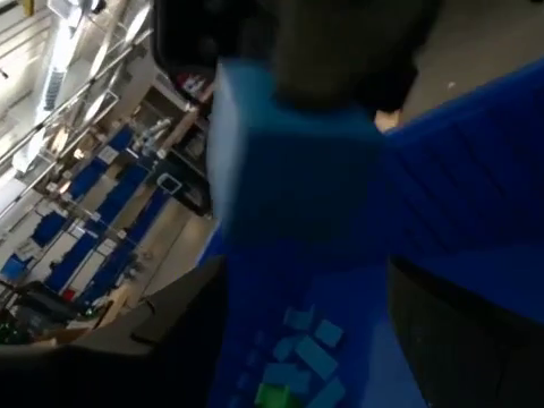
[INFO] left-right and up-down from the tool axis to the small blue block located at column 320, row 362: 4 cm right, 31 cm down
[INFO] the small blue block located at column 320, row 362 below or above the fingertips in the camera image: below
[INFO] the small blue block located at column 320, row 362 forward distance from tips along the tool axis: 30 cm
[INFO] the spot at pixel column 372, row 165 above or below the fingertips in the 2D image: above
